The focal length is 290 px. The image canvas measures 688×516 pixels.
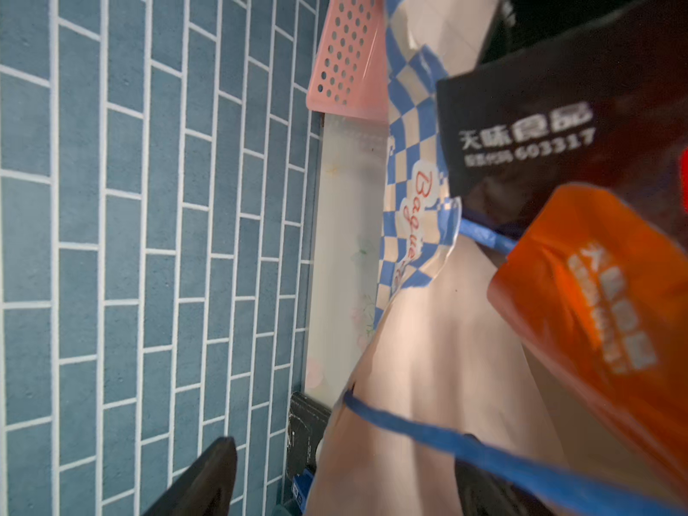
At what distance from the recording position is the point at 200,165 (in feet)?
1.331

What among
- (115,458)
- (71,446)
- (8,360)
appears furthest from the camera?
(115,458)

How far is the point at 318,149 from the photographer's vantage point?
0.538 metres

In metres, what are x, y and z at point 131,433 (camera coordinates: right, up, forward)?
(-0.279, -0.216, 0.367)

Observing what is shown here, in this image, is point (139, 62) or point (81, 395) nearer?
point (81, 395)

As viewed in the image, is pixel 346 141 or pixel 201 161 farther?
pixel 346 141

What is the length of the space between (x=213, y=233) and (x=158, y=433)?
27.2 centimetres

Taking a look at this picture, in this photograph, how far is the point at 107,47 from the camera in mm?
334

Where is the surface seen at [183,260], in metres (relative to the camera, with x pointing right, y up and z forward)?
(-0.218, -0.005, 0.393)

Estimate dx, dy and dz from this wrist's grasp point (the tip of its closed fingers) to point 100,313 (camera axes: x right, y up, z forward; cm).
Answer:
(-28.6, -0.5, 24.4)

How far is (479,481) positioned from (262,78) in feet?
1.696

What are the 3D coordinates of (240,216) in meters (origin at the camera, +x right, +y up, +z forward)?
(-0.159, 0.058, 0.449)

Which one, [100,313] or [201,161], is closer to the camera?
[100,313]

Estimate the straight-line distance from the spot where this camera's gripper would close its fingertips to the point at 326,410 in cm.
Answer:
42.2

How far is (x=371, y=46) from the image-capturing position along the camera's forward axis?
0.429 meters

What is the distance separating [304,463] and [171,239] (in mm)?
416

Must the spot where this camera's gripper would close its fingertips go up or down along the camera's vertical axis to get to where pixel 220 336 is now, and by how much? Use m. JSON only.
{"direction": "down", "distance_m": 0.057}

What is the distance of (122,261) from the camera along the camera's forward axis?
349mm

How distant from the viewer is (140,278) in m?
0.362

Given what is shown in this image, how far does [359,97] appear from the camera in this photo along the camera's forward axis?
44.6cm

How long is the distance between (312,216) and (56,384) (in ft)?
1.309

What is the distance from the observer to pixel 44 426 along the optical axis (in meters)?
0.306

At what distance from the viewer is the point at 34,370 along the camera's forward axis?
299 mm

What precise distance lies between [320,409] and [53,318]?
369mm

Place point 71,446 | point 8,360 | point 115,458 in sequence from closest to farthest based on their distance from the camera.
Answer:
point 8,360, point 71,446, point 115,458

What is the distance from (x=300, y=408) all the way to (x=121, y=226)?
1.260 feet

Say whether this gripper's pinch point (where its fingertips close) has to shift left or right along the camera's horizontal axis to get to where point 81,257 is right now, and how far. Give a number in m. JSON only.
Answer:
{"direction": "left", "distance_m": 0.292}
